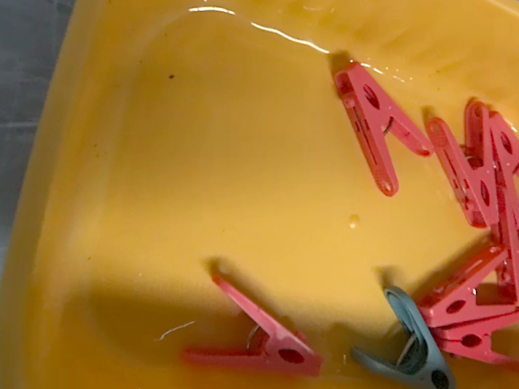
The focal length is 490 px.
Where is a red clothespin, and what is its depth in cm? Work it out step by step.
Pixel: (377, 117)
Opposite edges: (357, 136), (407, 115)
Size in the image = √((407 - 357)² + (136 - 115)²) = 54 px
Real size ≈ 2.4 cm
Distance = focal length · real size / size in the image = 490 · 2.4 / 54 = 21.8 cm
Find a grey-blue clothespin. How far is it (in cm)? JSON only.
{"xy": [421, 368], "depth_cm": 21.3}
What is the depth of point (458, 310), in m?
0.23
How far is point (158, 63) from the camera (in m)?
0.18
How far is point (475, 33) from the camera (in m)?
0.19
